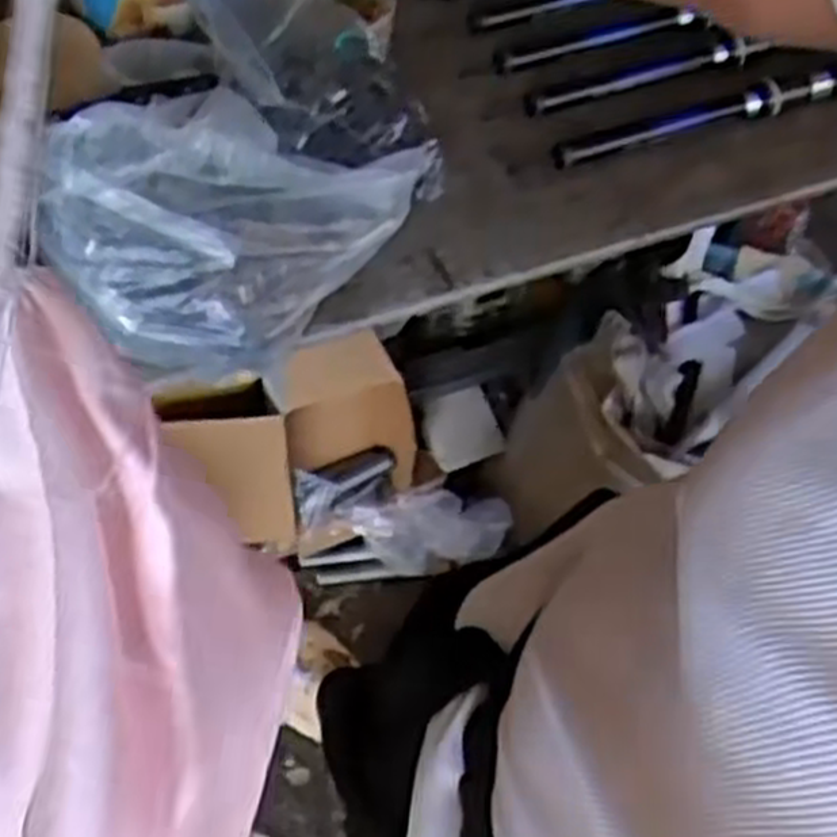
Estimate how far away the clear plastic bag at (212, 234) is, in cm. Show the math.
Edge pixels: (43, 161), (438, 161)
True size ≈ 24.5 cm
Size in pixels = 438 - 43 = 395 px
Focal length ≈ 1060 px
Depth = focal length * true size / size in pixels = 1060 * 24.5 / 395 = 65.7 cm
